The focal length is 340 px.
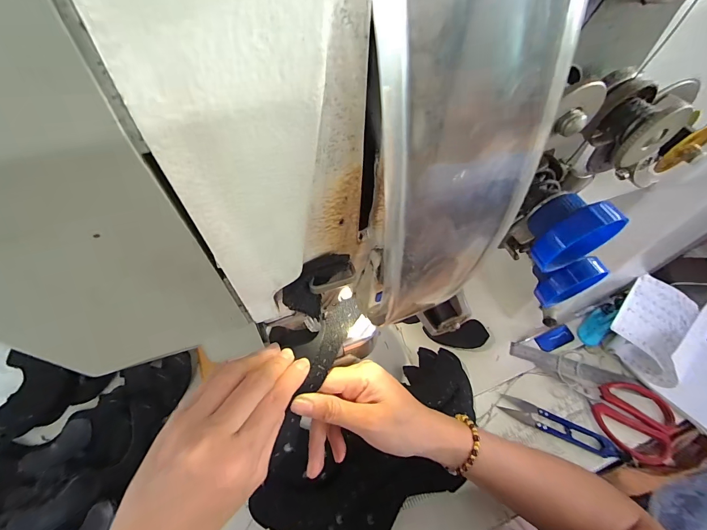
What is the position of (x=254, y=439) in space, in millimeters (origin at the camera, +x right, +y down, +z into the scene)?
(-54, 96, 188)

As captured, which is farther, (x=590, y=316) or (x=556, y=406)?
(x=590, y=316)

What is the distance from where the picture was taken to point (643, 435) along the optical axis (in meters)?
0.389

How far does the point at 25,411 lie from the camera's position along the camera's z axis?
410mm

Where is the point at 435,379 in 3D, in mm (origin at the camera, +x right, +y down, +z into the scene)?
(96, 133, 401)

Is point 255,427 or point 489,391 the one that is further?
point 489,391

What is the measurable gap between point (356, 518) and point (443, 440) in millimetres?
123

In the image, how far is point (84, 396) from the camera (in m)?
0.444

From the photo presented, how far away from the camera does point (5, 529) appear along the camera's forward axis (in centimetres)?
32.6

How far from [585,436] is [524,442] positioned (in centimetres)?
6.9

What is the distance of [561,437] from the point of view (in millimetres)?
392

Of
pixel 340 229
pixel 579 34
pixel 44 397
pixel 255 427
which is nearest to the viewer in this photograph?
pixel 579 34

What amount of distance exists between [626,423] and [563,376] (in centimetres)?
7.6

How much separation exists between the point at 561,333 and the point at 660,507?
1.029 ft

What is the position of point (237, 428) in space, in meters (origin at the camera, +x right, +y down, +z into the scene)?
(-0.063, 0.088, 0.185)

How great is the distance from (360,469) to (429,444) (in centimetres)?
10.3

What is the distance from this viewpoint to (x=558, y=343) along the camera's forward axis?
0.483 metres

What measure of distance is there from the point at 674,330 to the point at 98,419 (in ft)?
2.251

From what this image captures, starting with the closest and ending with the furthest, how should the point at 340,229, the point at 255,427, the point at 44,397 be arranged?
the point at 340,229 < the point at 255,427 < the point at 44,397

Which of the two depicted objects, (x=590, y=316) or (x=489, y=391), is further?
(x=590, y=316)

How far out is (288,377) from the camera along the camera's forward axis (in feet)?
0.744

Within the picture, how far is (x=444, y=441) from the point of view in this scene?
271 millimetres

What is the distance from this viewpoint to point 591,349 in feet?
1.532
